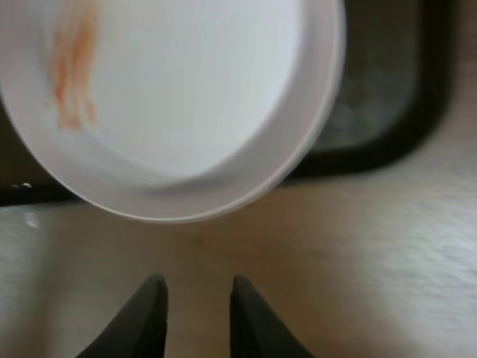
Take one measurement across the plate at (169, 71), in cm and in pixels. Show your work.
Actual size ≈ 21.3 cm
Edge pixels: (2, 97), (334, 97)
Size in pixels = 334 − 2 = 332 px
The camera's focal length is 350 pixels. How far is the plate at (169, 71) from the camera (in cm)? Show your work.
Depth = focal length × actual size ÷ size in pixels = 350 × 21.3 ÷ 332 = 22.5 cm
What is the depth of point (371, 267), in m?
0.226
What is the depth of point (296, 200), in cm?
22.2
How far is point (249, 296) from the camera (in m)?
0.078
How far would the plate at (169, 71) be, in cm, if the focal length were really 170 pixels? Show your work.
Depth = focal length × actual size ÷ size in pixels = 170 × 21.3 ÷ 332 = 10.9 cm
